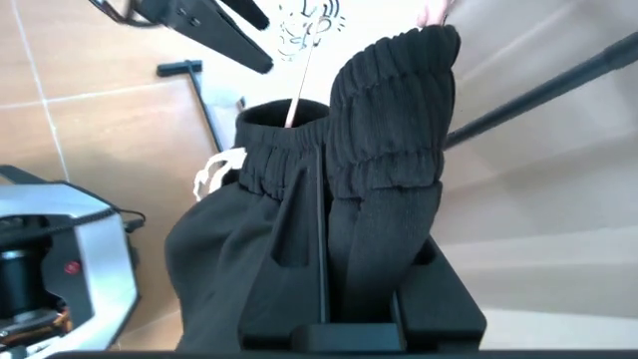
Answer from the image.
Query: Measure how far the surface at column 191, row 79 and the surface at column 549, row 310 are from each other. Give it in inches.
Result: 53.9
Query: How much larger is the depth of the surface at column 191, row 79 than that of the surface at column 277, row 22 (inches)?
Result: 24.4
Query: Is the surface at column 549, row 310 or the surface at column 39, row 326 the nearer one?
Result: surface at column 549, row 310
